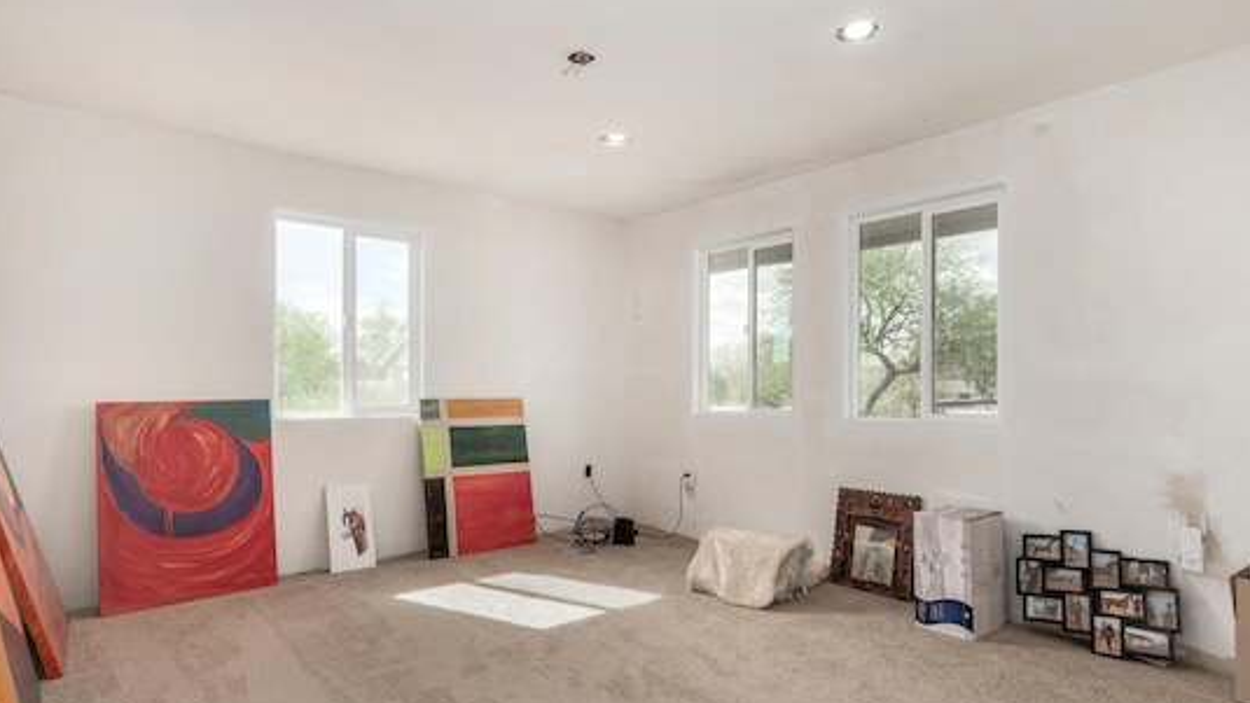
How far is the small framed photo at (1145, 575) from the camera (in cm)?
312.0
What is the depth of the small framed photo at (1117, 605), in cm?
313.1
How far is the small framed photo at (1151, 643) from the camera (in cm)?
303.9
